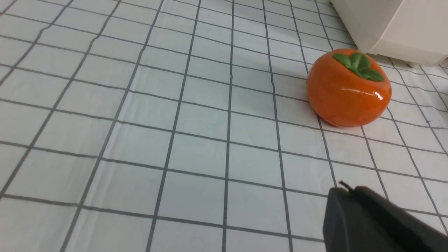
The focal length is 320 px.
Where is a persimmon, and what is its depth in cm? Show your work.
Position in the image: (348, 88)
Endpoints: (317, 59), (376, 118)
Span in the image = sqrt((376 - 317)^2 + (118 - 59)^2) = 83 px
True span: about 7.7 cm
Distance = focal length * true span / span in the image = 320 * 7.7 / 83 = 29.7 cm
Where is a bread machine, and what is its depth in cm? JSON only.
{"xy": [395, 25], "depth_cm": 37.4}
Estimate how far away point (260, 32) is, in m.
0.41
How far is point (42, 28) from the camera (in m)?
0.30
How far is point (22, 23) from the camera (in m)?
0.29
